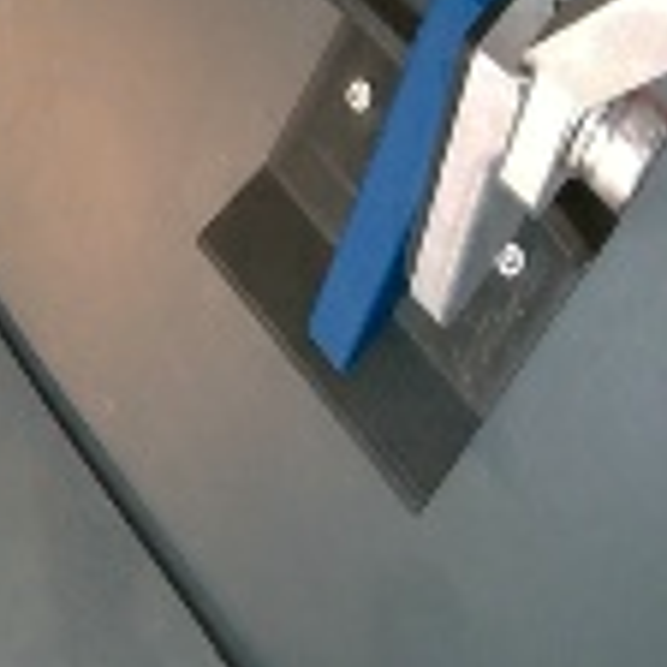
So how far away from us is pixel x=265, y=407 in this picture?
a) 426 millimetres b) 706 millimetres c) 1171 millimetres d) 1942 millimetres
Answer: a
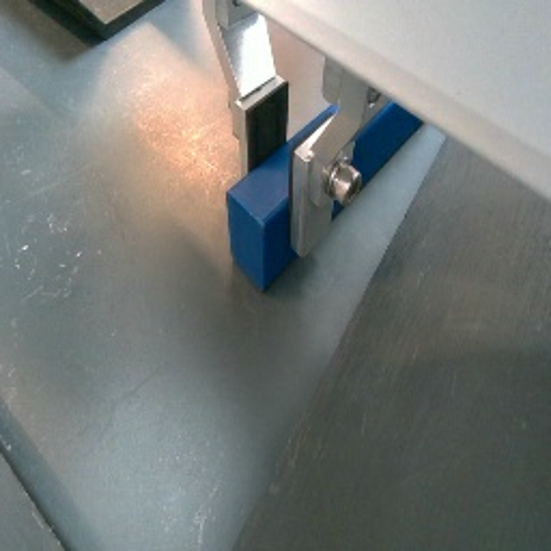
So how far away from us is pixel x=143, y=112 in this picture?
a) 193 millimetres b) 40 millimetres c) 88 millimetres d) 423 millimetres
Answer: a
